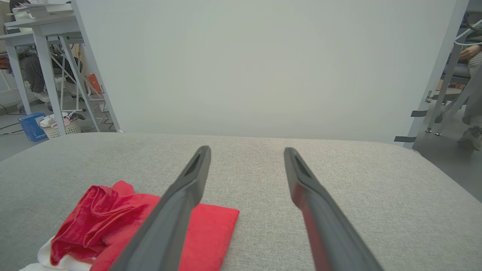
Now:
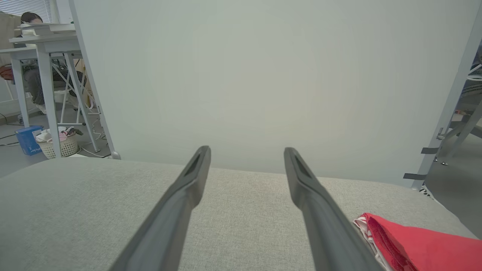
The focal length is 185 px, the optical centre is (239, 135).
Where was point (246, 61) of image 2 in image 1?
[244, 32]
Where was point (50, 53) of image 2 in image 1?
[47, 37]
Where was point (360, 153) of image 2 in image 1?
[354, 119]
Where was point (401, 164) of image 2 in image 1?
[392, 126]
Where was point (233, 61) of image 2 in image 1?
[231, 32]
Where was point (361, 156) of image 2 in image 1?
[355, 121]
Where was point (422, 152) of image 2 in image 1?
[412, 115]
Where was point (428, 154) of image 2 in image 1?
[417, 117]
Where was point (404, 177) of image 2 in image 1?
[395, 139]
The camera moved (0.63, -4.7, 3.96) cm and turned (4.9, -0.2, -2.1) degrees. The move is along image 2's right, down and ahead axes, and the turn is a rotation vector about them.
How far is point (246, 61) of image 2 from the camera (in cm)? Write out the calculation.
Match in image 1: (244, 32)
Lens distortion: small
Without the rotation = (244, 32) rotated by (-4.9, 0.2, 2.1) degrees = (248, 52)
Parallax in y = 52 - 61 = -9 px, too small to triangulate
Depth ≈ 56.4 cm
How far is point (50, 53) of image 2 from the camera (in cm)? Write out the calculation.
Match in image 1: (47, 37)
Lens distortion: too large to triangulate
Depth ≈ 96.3 cm
